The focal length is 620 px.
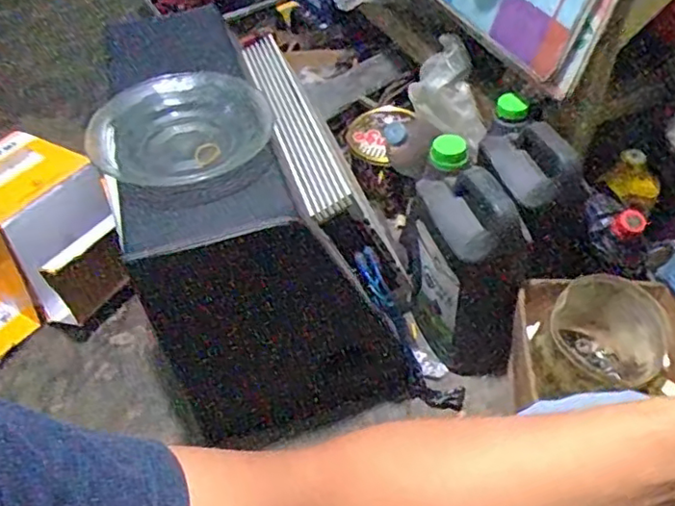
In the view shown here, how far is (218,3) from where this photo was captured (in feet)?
5.712

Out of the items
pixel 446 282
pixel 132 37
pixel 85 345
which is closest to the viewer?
pixel 446 282

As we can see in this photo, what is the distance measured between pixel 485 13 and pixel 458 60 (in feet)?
0.337

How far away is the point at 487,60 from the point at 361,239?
0.384 metres

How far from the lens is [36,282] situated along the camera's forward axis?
3.412 ft

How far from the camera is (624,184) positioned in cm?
97.6

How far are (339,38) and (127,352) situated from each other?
892mm

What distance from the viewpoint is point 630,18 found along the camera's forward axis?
795 mm

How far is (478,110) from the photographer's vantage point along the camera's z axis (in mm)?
1027

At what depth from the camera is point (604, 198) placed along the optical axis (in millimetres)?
906

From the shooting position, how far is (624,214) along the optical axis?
896mm

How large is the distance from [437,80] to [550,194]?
27.4 centimetres

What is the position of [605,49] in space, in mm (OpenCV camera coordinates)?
(353, -269, 815)

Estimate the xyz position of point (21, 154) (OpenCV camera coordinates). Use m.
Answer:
(-0.541, -0.169, 1.058)

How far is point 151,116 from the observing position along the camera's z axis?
2.596ft

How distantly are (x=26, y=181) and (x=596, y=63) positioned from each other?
2.958 ft

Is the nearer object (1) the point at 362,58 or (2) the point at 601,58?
(2) the point at 601,58

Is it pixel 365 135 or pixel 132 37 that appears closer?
pixel 365 135

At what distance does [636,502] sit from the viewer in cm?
29.8

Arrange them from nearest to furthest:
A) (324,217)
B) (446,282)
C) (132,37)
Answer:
(324,217)
(446,282)
(132,37)

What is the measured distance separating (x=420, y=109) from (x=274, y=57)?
26.2 cm

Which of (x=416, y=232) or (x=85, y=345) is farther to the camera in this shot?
(x=85, y=345)

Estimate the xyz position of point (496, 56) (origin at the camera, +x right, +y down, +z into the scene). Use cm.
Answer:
(24.5, -30.4, 95.3)
